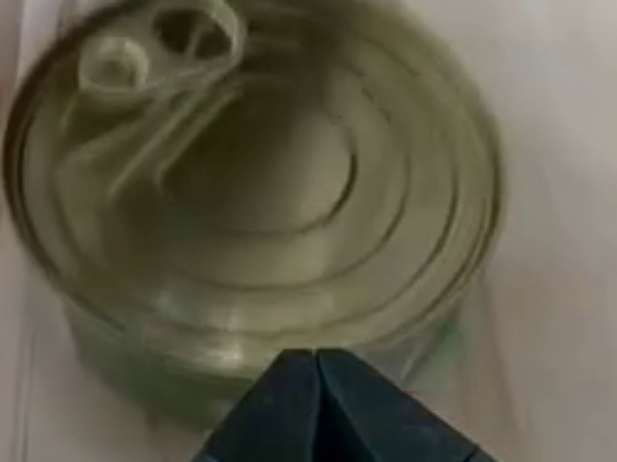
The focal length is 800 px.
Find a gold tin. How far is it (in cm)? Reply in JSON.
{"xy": [256, 180], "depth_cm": 15.4}
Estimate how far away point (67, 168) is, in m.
0.148
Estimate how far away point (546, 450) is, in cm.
14.4
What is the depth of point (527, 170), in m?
0.177
